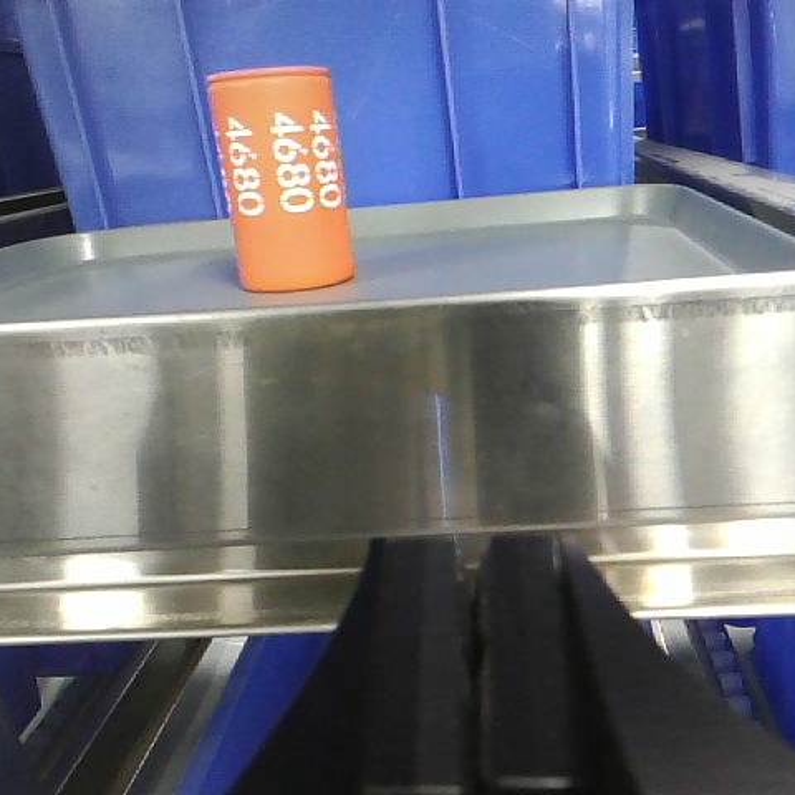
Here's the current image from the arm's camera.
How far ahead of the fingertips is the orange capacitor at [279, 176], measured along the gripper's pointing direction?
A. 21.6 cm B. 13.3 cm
A
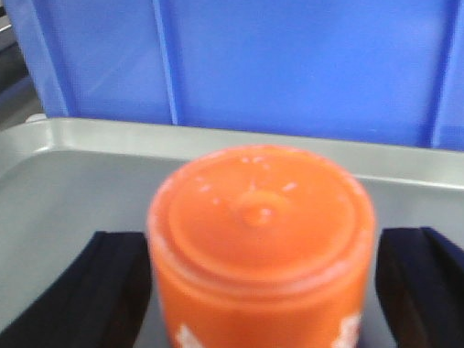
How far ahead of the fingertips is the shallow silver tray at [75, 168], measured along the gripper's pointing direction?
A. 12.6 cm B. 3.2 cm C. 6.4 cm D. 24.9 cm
A
